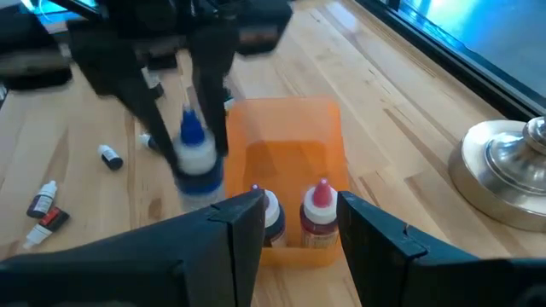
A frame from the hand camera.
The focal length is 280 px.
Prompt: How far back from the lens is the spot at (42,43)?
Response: Depth: 158 mm.

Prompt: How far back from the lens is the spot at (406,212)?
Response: Depth: 296 mm.

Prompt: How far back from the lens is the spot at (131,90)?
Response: Depth: 145 mm.

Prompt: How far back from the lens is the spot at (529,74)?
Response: Depth: 1595 mm.

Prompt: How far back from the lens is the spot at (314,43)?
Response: Depth: 518 mm.

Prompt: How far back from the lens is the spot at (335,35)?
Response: Depth: 529 mm.

